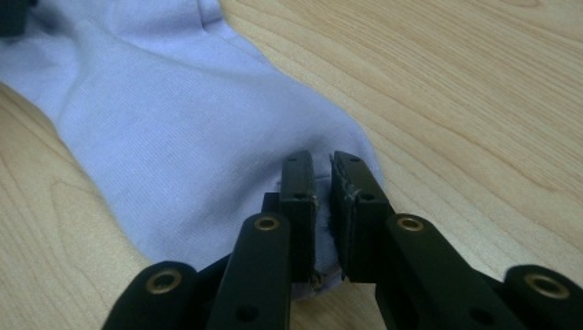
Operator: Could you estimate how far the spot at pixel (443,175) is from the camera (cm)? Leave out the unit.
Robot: 11.9
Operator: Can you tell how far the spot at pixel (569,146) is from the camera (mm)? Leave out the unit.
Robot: 125
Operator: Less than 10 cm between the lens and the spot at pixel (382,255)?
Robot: yes
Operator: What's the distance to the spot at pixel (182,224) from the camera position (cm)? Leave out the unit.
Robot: 8.3
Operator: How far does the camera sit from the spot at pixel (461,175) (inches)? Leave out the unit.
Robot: 4.7
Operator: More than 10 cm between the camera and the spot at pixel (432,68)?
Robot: yes
